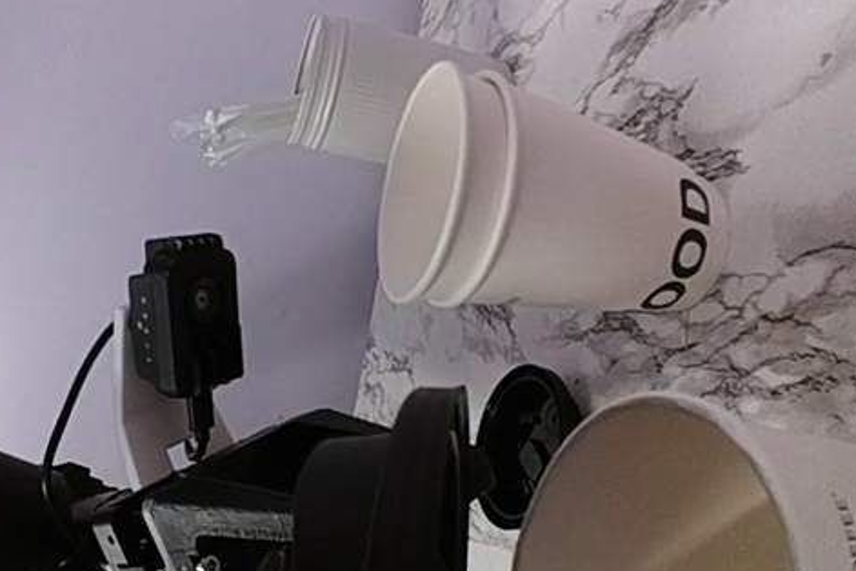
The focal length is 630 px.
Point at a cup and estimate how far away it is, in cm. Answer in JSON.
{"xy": [598, 224], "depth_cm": 19.8}
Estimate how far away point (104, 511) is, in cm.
17.9
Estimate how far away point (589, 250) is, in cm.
20.1
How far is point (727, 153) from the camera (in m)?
0.224
